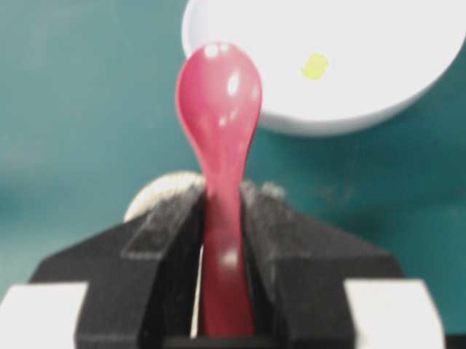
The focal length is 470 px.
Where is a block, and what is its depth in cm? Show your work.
Pixel: (314, 66)
Edge pixels: (312, 79), (317, 53)
Apparent span = √((317 - 312)² + (79 - 53)²) = 26 px
Real span ≈ 1.7 cm
Distance from the camera = focal length · real span / apparent span = 470 · 1.7 / 26 = 30.7 cm
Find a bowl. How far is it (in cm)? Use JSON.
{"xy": [349, 44], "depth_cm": 31.8}
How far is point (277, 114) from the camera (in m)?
0.23
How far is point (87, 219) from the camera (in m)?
0.29
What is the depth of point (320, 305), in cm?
7.5
